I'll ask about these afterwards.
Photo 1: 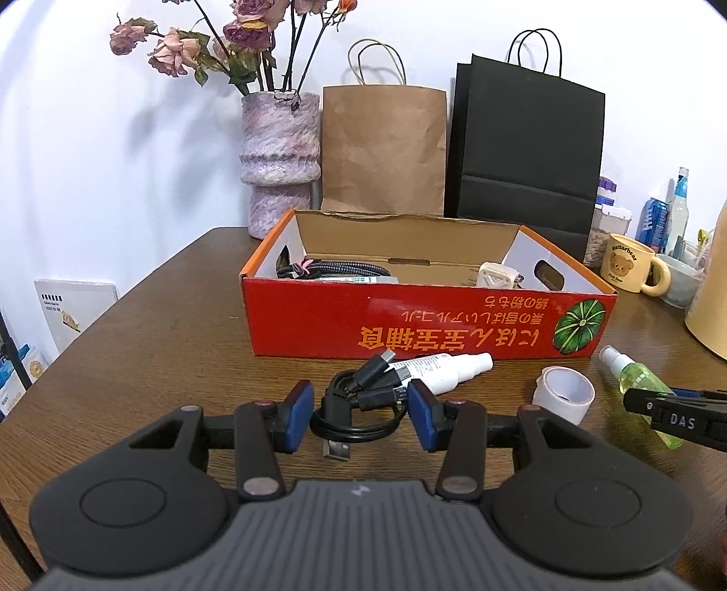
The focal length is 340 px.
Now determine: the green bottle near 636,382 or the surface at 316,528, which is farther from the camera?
The green bottle near 636,382.
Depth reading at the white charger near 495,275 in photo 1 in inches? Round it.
14 inches.
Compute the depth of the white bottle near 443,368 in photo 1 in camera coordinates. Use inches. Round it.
9 inches.
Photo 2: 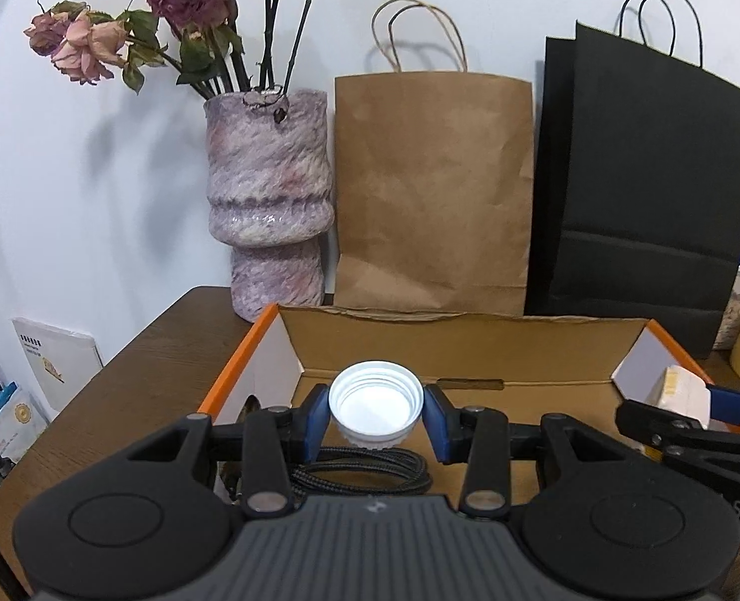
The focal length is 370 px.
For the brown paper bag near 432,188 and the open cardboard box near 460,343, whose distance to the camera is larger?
The brown paper bag.
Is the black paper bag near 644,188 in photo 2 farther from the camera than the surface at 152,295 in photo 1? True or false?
False.
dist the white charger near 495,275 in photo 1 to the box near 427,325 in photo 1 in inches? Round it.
6 inches.
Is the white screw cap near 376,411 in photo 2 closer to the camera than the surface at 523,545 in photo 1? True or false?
False.
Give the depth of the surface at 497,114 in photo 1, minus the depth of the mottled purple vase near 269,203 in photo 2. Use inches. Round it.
4 inches.
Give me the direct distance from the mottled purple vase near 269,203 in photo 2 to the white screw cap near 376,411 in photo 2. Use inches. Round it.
9 inches.
